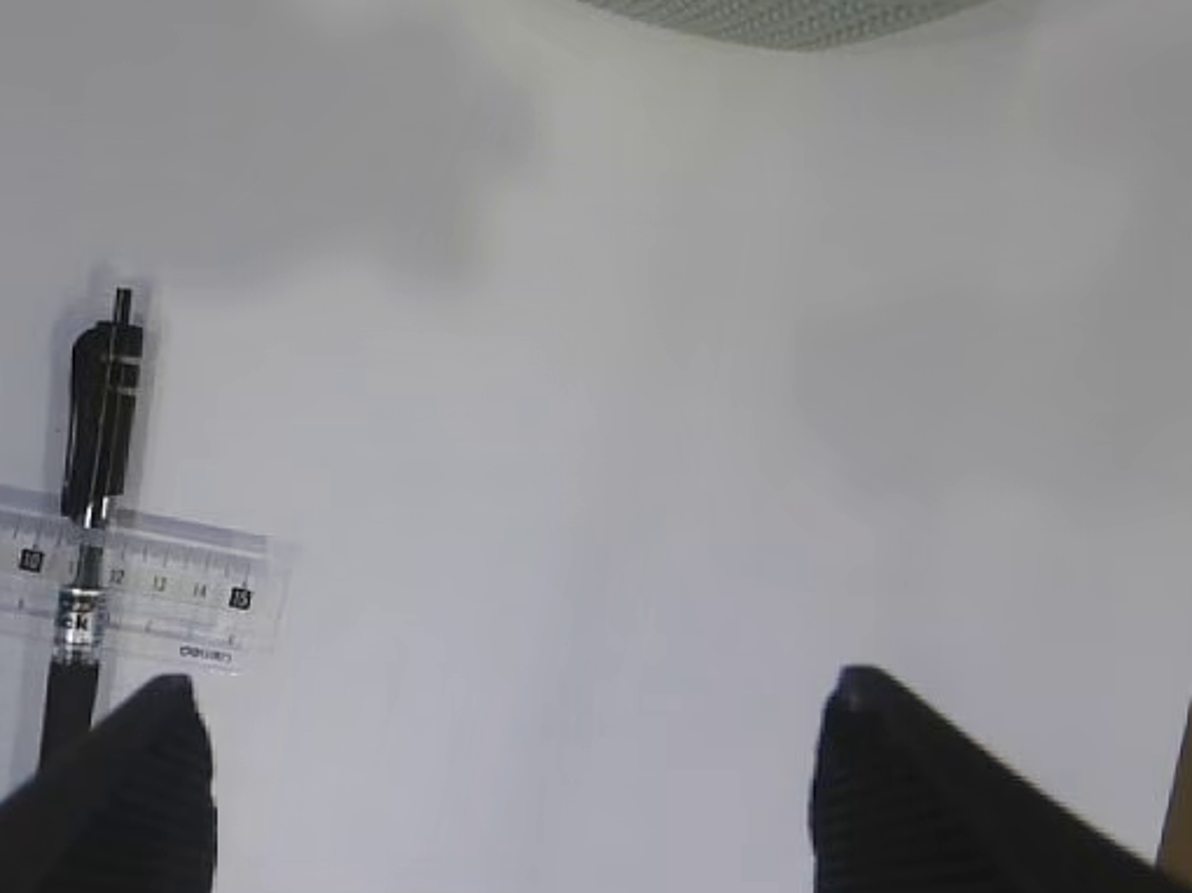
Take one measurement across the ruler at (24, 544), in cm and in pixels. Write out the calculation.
Actual span ≈ 3.4 cm
Opposite edges: (10, 633), (33, 497)
Apparent span = √((33 - 10)² + (633 - 497)²) = 138 px
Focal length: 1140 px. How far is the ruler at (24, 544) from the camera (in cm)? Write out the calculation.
Distance = focal length × actual span / apparent span = 1140 × 3.4 / 138 = 28.1 cm
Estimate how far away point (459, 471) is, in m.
0.315
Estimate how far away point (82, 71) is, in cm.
28.7
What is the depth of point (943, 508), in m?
0.353
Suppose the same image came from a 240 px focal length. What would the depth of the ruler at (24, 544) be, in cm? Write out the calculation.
Distance = focal length × actual span / apparent span = 240 × 3.4 / 138 = 5.9 cm
